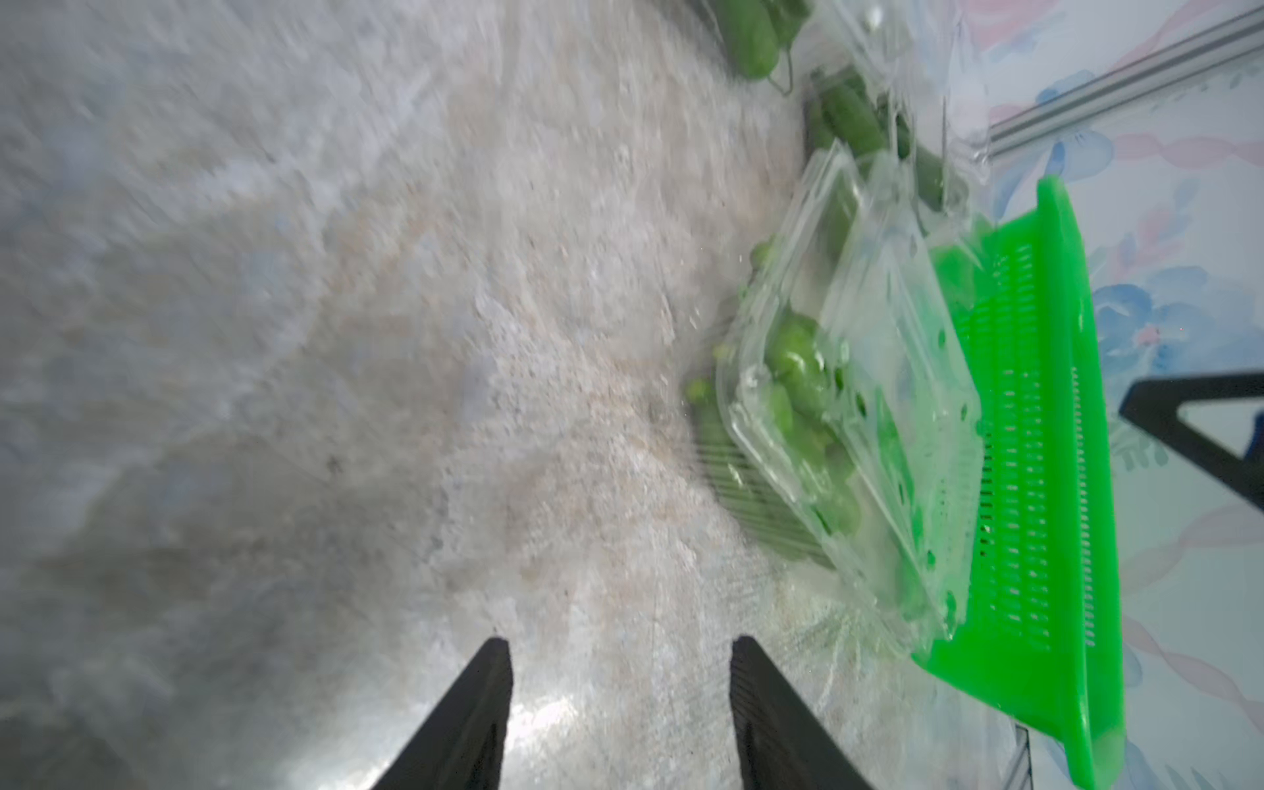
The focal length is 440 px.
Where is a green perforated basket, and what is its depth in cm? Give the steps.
Location: (1033, 656)
Edges: (1006, 224), (1022, 722)
Size in the image = √((1022 − 1006)² + (722 − 224)²) = 498 px
Actual size ≈ 30.3 cm
Depth = focal length × actual size / size in the image = 440 × 30.3 / 498 = 26.8 cm
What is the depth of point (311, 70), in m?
0.11
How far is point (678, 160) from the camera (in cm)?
19.9
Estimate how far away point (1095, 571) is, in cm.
40.0
